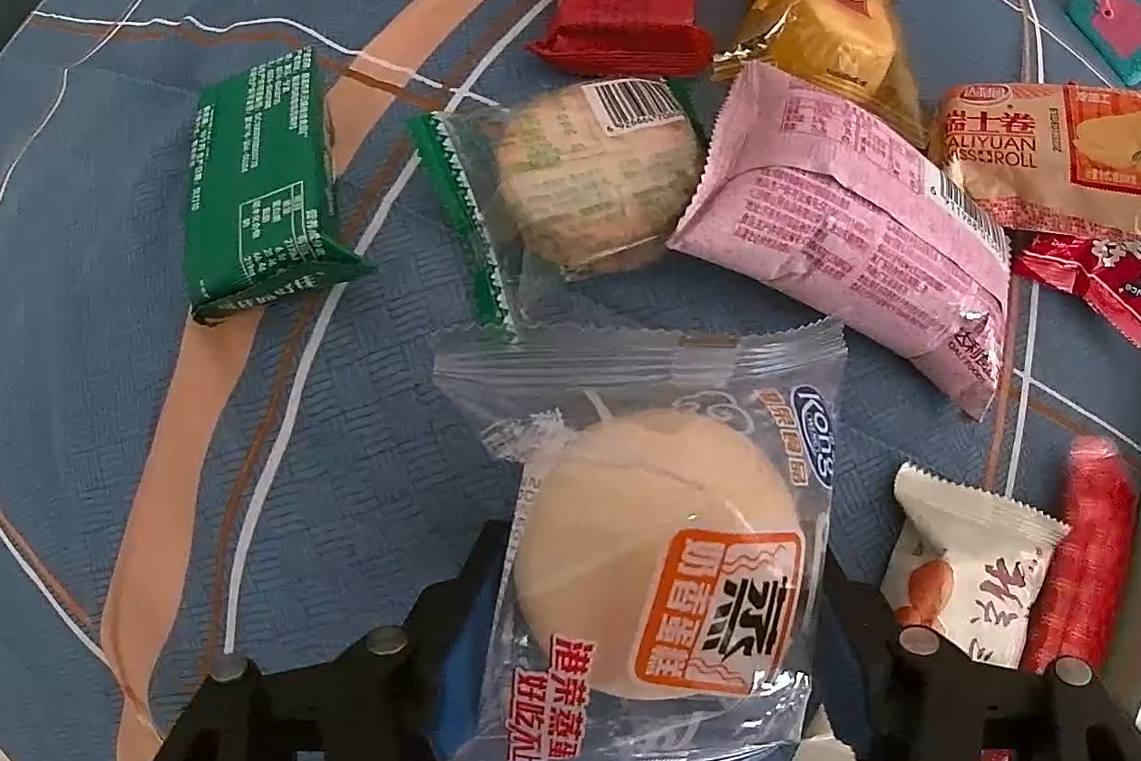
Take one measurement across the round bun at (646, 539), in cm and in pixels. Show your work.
True size ~ 4.0 cm
Edge pixels: (581, 639), (723, 424)
Apparent size = sqrt((723 - 581)**2 + (639 - 424)**2) = 258 px
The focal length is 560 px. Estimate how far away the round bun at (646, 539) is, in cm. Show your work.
Distance from the camera = focal length * true size / apparent size = 560 * 4.0 / 258 = 8.7 cm
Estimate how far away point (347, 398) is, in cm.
11.9
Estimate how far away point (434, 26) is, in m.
0.144
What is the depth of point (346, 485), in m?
0.115
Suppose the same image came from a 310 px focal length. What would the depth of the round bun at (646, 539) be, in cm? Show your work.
Distance from the camera = focal length * true size / apparent size = 310 * 4.0 / 258 = 4.8 cm
